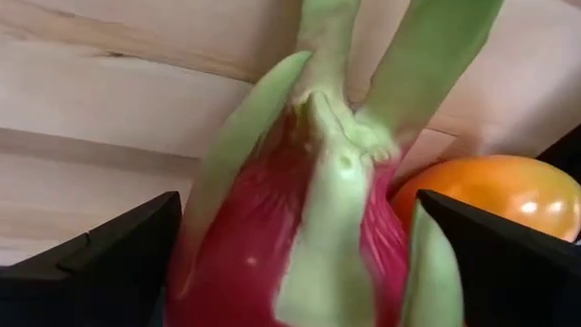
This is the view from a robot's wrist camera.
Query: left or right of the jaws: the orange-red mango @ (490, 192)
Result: Right
